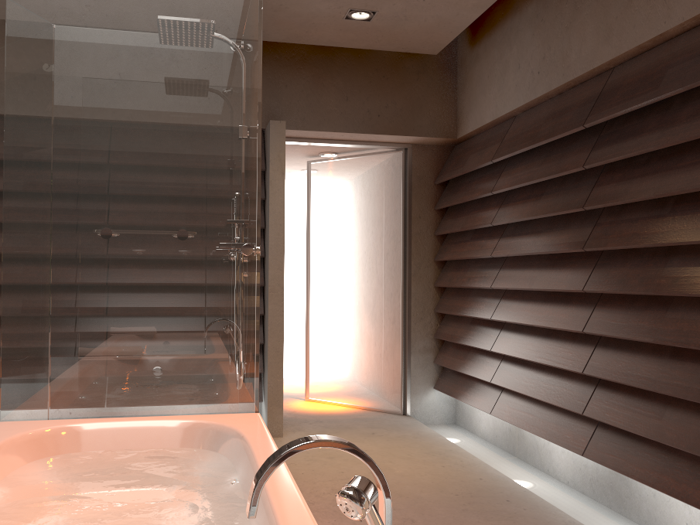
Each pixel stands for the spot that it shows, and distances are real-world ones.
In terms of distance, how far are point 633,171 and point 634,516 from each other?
4.99 feet

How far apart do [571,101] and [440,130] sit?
146 cm

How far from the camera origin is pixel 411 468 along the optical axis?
3636mm

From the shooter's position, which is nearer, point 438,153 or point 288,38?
point 288,38

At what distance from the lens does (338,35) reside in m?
4.24

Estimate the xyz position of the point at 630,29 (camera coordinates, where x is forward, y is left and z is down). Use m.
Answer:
(2.98, -1.21, -1.00)

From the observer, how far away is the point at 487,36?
4.41m

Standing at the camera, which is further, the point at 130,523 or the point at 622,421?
the point at 622,421

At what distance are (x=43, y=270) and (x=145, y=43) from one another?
35.3 inches

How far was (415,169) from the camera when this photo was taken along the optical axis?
507 cm

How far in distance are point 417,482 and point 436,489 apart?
0.44 feet

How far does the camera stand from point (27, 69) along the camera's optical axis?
240 centimetres

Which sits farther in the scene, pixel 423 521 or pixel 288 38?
pixel 288 38

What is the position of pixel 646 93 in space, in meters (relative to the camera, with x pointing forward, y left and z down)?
(2.79, -1.19, -0.68)

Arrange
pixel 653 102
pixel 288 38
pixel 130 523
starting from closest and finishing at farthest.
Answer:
pixel 130 523 → pixel 653 102 → pixel 288 38

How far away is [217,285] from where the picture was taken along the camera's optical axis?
2539 mm

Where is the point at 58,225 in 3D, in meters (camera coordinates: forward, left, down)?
(2.42, 1.03, -0.13)

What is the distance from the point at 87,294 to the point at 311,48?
280cm

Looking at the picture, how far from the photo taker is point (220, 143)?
8.38 feet

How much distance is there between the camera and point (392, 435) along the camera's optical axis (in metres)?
4.38

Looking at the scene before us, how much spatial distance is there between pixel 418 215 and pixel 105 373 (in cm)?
306

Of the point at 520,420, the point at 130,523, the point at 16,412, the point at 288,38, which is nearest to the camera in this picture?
the point at 130,523

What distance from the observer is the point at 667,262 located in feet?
8.89
